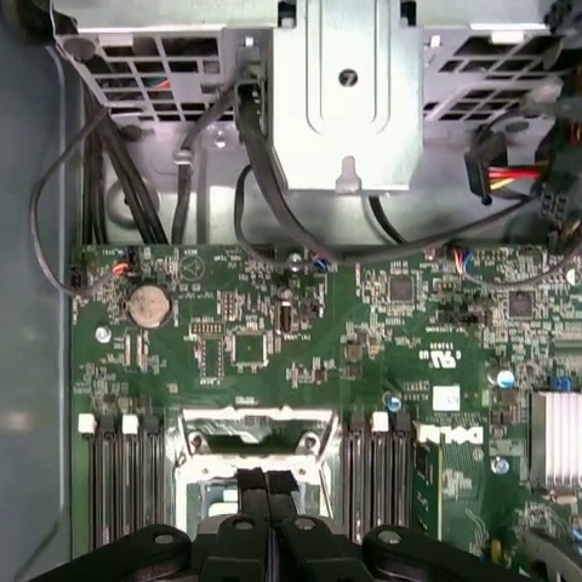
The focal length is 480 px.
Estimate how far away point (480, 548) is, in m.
0.233
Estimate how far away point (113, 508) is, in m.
0.236
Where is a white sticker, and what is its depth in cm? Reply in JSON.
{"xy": [444, 394], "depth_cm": 23.3}
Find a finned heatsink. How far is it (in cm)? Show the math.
Position in the image: (574, 424)
Edges: (573, 394), (573, 485)
Size in pixels = 485 - 394 = 91 px
True size ≈ 4.3 cm
Depth = focal length × true size / size in pixels = 480 × 4.3 / 91 = 22.7 cm
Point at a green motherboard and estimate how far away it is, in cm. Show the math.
Position in the image: (406, 370)
Edges: (71, 398), (539, 412)
Size in pixels = √((539 - 71)² + (412 - 398)²) = 468 px
True size ≈ 22.8 cm
Depth = focal length × true size / size in pixels = 480 × 22.8 / 468 = 23.4 cm
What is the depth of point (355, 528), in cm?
23.3
